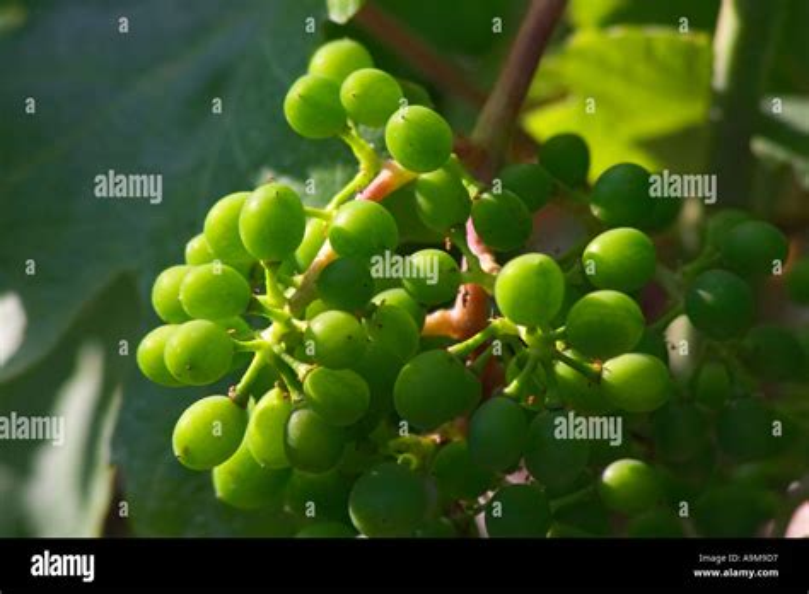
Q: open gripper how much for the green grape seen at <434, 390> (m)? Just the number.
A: 0.011
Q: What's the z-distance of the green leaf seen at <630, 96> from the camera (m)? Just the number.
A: 0.399
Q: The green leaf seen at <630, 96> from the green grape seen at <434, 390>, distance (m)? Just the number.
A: 0.132
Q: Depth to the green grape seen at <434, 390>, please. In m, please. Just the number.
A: 0.283
